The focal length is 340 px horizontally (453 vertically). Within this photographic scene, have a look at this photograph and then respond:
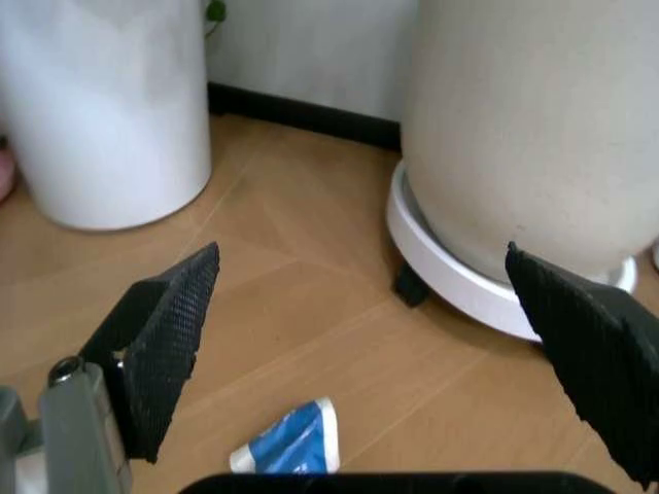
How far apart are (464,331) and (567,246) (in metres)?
0.188

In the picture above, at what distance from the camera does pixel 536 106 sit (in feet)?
1.132

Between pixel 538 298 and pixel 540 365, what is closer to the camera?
pixel 538 298

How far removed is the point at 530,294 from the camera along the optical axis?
0.347 feet

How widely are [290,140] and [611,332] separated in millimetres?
880

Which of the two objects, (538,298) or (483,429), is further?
(483,429)

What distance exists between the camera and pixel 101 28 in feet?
1.554

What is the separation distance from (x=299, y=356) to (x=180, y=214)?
0.356 meters

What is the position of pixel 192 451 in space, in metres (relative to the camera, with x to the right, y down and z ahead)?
(-0.156, 0.179, 0.387)

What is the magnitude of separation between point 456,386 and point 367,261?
0.746 ft

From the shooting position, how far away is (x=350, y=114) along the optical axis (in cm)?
93.4

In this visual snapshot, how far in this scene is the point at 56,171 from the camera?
557 mm

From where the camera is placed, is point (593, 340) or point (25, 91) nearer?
point (593, 340)

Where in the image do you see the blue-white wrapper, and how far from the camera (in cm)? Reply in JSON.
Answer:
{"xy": [293, 444], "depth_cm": 35.1}

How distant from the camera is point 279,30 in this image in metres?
0.891

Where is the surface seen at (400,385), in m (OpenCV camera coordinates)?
(0.105, 0.144, 0.466)

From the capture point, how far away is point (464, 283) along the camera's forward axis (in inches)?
18.39

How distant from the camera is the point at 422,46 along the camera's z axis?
1.537 ft
